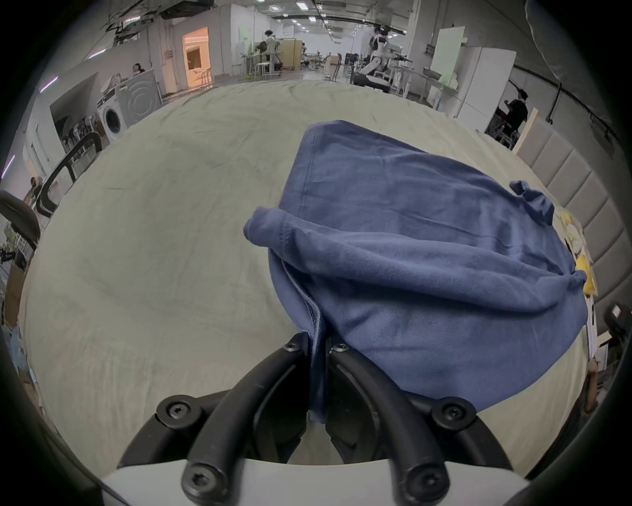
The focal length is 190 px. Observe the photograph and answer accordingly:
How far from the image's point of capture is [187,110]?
32.3 centimetres

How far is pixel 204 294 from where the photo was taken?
0.328 feet

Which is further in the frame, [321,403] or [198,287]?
[198,287]

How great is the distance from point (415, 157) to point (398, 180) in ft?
0.19

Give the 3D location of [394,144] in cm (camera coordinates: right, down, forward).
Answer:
(9.6, -13.4, 19.3)

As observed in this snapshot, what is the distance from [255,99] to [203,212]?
38.5 centimetres

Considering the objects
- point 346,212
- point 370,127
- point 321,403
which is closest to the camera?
point 321,403

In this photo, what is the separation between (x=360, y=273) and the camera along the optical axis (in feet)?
0.35

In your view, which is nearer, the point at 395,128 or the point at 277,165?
the point at 277,165

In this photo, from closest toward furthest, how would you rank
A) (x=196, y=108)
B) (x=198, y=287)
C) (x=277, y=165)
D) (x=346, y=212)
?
(x=198, y=287)
(x=346, y=212)
(x=277, y=165)
(x=196, y=108)

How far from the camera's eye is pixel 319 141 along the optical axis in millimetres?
183

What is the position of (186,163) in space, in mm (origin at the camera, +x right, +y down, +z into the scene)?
(-155, -108, 172)

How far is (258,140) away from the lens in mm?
197

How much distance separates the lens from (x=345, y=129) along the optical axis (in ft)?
0.65

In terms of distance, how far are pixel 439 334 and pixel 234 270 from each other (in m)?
0.14

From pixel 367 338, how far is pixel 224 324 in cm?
8.2

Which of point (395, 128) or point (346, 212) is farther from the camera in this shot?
point (395, 128)

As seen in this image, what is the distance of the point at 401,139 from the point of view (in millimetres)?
238

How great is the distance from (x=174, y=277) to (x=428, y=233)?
0.20m

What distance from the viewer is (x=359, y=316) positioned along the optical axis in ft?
0.35

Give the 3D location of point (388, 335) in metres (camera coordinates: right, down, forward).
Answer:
(0.042, 0.048, 0.098)

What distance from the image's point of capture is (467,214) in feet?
0.50

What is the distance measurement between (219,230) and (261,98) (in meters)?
0.40
